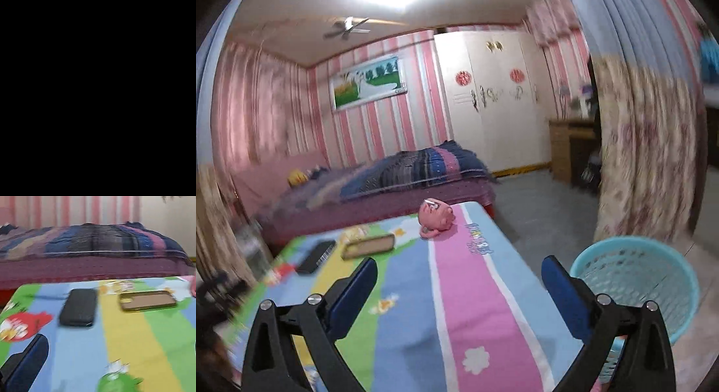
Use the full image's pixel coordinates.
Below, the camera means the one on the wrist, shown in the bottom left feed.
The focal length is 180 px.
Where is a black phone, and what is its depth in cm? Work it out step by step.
Location: (79, 311)
Edge pixels: (61, 307), (96, 308)
Apparent size = sqrt((96 - 61)^2 + (308 - 307)^2) = 35 px
True size ≈ 8.3 cm
Depth = focal length * true size / apparent size = 180 * 8.3 / 35 = 42.7 cm
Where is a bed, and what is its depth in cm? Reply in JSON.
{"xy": [69, 252], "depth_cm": 116.2}
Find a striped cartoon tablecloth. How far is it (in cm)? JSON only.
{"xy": [77, 391], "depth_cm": 22.0}
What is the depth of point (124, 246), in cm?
121.2
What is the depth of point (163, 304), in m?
0.442
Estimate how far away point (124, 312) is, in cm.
42.5
